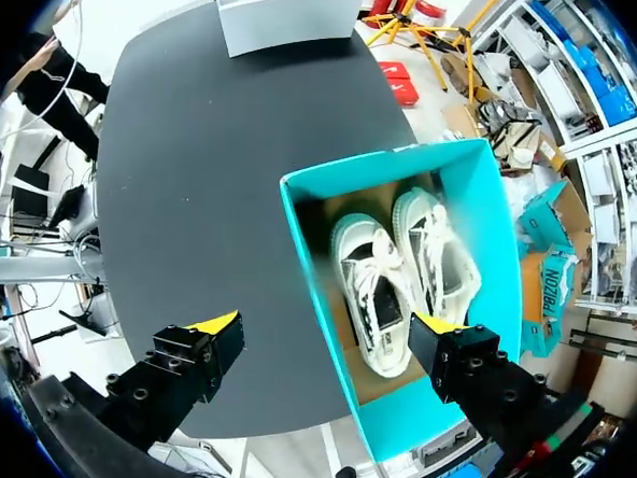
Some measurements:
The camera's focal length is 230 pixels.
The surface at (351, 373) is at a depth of 13.6 in.
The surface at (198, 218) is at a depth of 13.2 in.
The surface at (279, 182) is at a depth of 14.0 in.
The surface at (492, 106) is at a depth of 38.4 in.
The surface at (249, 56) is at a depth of 14.1 in.
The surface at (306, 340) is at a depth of 13.6 in.
